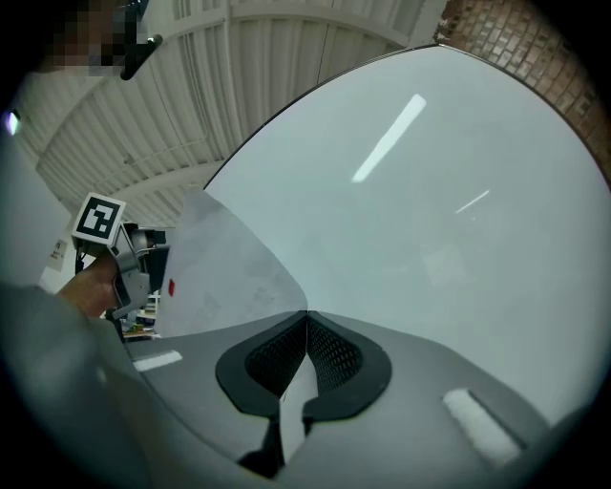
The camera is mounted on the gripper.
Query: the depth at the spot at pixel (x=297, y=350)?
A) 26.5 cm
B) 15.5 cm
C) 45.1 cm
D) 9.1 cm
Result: D
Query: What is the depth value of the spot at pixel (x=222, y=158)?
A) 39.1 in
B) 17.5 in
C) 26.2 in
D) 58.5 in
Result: D
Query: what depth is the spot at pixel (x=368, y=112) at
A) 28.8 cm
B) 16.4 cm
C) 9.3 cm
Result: B
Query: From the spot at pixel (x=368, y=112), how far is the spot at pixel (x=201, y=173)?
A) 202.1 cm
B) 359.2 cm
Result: A
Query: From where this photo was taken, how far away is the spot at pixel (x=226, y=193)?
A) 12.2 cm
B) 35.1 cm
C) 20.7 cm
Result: B
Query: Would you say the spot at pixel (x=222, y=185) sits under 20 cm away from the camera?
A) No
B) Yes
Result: A
